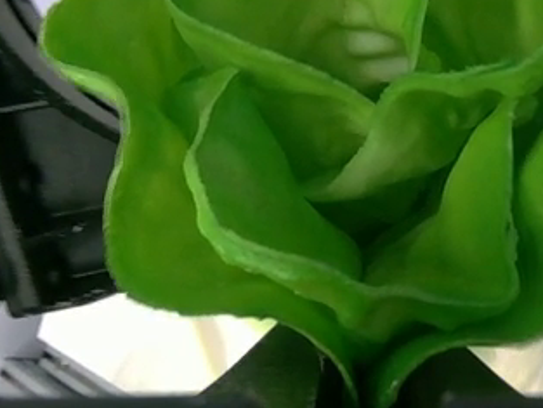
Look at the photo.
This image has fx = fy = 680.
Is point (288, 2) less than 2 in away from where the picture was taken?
no

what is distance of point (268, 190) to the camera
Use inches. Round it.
It's 4 in away.

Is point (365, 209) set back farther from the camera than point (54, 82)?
no

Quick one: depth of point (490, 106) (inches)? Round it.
That's 4 in.

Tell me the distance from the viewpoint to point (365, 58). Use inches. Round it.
Its depth is about 4 in.

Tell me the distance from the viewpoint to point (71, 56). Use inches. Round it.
It's about 4 in away.

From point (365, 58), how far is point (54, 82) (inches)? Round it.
5 in

